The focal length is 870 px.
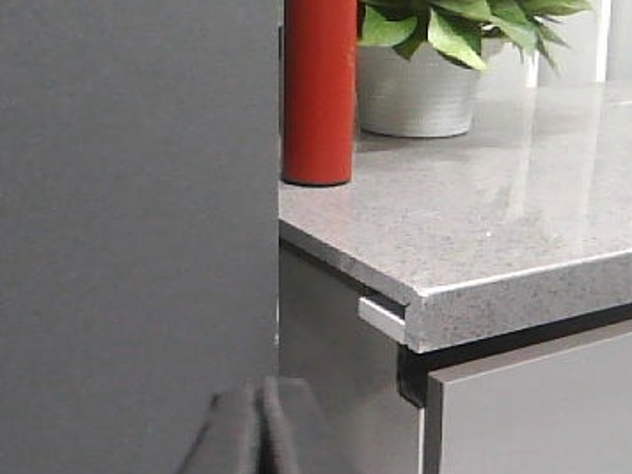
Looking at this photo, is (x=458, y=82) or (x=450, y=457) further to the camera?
(x=458, y=82)

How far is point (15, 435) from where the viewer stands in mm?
401

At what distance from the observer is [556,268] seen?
61.0cm

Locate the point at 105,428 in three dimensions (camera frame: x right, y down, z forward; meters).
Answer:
(-0.103, 0.094, 0.425)

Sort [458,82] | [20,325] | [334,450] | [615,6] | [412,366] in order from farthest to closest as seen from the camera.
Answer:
[615,6] → [458,82] → [412,366] → [20,325] → [334,450]

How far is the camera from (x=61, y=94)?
1.209 ft

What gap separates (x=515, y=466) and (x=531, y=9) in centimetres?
57.4

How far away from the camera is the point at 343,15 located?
0.740 meters

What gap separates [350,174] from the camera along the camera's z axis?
0.822 meters

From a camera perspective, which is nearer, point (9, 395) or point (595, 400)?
point (9, 395)

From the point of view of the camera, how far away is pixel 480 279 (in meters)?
0.579

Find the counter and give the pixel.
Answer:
(576, 205)

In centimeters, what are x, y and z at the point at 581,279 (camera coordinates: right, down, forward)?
(18.6, 2.9, 62.7)

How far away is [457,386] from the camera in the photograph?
1.966 ft

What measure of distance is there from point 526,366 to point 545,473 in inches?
3.98

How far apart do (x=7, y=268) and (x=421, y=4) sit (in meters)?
0.659

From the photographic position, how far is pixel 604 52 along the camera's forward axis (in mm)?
1528

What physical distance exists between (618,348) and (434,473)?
17.3 centimetres

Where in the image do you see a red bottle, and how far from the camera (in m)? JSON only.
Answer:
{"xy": [318, 50], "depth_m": 0.745}
